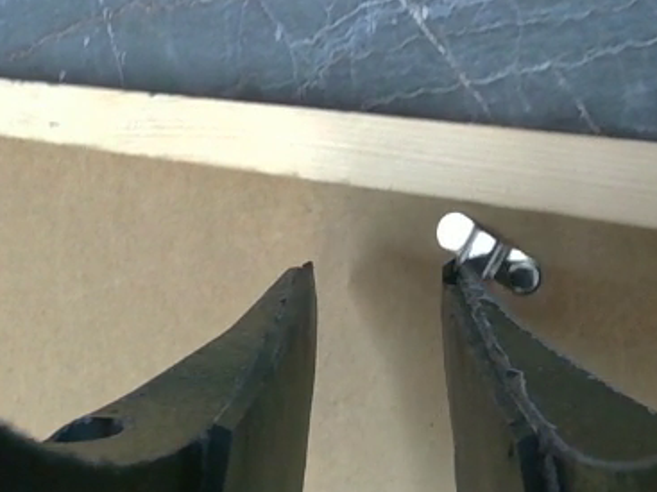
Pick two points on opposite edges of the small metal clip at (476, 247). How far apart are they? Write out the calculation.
Real span ≈ 2.3 cm
Opposite edges: (439, 224), (537, 287)
Span in the image = √((537 − 439)² + (287 − 224)²) = 117 px
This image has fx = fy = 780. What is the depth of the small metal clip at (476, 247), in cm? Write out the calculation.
Distance = focal length × real span / span in the image = 780 × 2.3 / 117 = 15.3 cm
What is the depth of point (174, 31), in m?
0.20
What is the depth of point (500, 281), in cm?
15.5
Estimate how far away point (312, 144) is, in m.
0.17
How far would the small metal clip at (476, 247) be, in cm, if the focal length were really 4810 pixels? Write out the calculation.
Distance = focal length × real span / span in the image = 4810 × 2.3 / 117 = 94.6 cm
